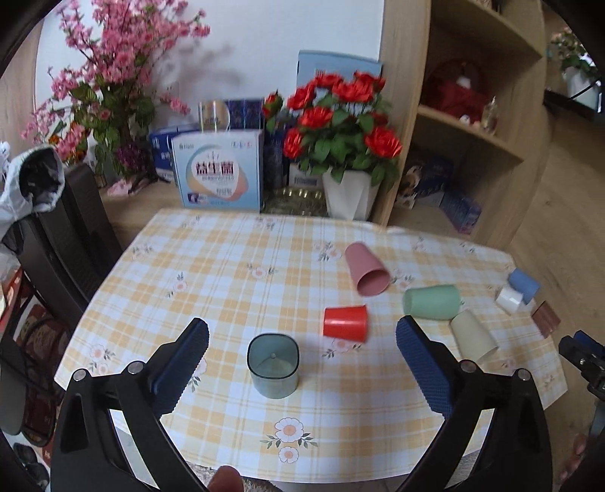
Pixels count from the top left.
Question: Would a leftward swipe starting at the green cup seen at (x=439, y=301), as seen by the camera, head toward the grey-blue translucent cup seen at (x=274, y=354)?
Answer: yes

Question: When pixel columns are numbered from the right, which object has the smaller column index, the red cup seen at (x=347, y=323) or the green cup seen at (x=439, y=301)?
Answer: the green cup

